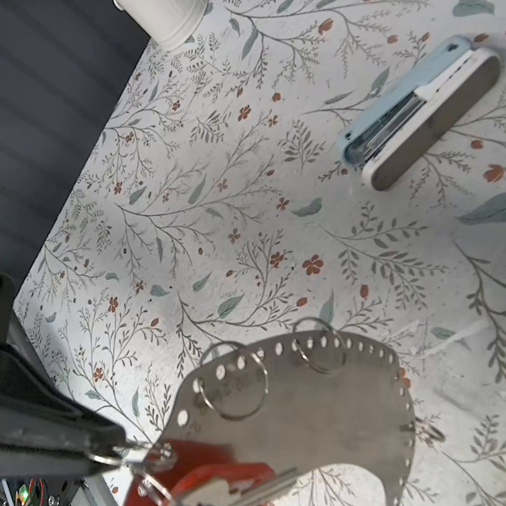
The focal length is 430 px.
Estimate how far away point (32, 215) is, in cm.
71.7
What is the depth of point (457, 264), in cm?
27.2
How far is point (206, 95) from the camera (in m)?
0.512
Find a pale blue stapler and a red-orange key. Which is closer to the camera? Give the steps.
Pale blue stapler: pixel (421, 110), depth ≈ 28.8 cm
Red-orange key: pixel (201, 475), depth ≈ 10.6 cm
Depths: 10.6 < 28.8
Closer to the camera: red-orange key
